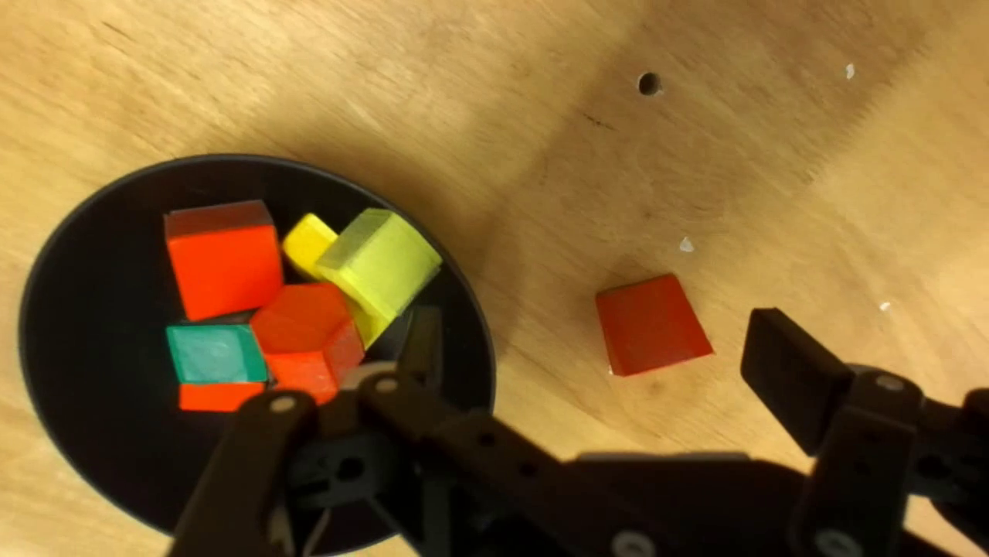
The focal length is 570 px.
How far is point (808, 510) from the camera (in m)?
0.07
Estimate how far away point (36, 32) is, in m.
0.22
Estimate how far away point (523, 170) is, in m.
0.25
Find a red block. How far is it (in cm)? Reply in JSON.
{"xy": [650, 326], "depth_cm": 25.5}
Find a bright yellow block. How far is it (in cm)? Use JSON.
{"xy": [310, 238], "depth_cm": 23.5}
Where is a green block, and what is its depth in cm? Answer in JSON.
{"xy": [218, 357], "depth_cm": 22.8}
